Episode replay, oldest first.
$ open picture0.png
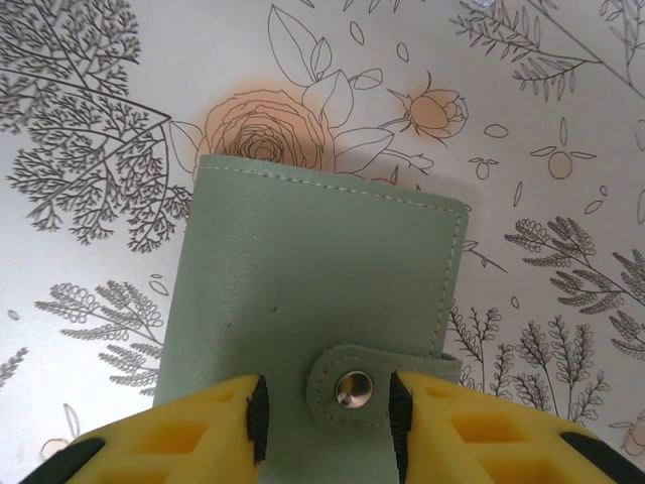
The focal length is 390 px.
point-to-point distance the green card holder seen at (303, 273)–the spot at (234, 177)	29 millimeters
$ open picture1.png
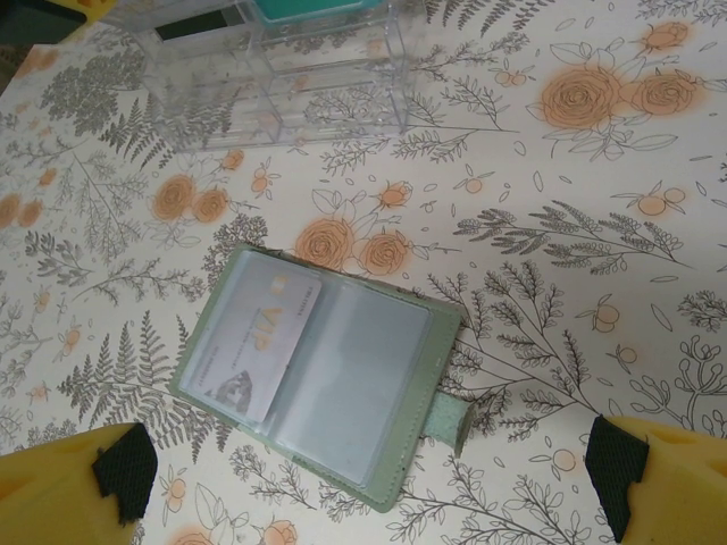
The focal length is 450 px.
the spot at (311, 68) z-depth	338 millimeters
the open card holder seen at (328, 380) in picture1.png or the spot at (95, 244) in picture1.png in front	The open card holder seen at (328, 380) in picture1.png
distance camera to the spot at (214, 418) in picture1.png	264 millimeters
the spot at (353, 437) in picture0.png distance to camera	101 millimeters
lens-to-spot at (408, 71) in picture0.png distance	124 millimeters
